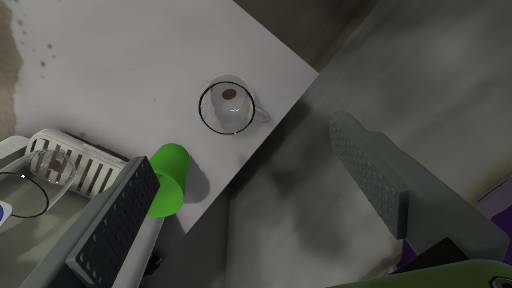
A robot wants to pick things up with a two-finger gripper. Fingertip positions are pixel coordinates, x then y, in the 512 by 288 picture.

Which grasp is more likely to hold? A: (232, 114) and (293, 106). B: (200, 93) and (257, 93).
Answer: B

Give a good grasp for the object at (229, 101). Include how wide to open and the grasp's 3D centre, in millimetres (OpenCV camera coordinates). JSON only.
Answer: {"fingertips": [[199, 88], [257, 98]], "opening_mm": 90, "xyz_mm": [-41, -77, 387]}

